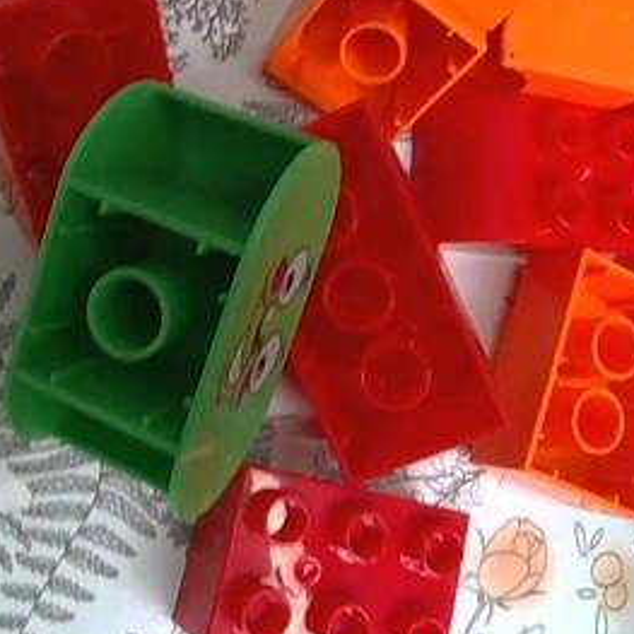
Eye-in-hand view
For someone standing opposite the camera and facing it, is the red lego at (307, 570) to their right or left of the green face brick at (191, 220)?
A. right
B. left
B
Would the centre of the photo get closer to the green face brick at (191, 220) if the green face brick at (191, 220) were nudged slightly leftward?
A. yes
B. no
B
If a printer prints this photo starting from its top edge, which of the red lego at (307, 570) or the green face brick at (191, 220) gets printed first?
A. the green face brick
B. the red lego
A
